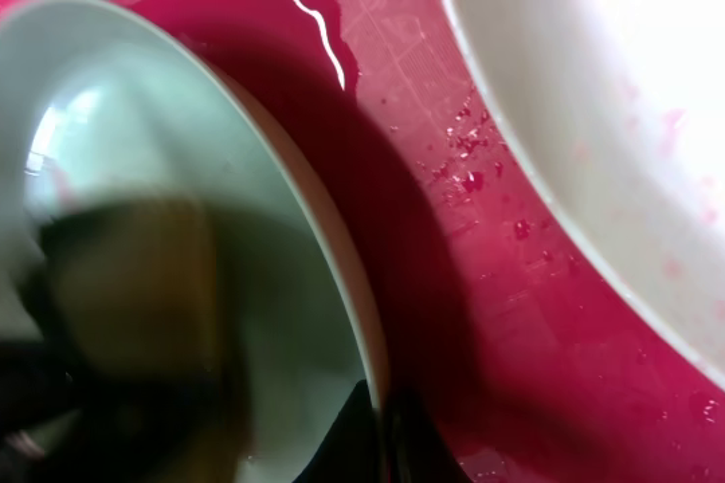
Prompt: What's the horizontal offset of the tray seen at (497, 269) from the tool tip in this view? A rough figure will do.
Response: 0.02 m to the right

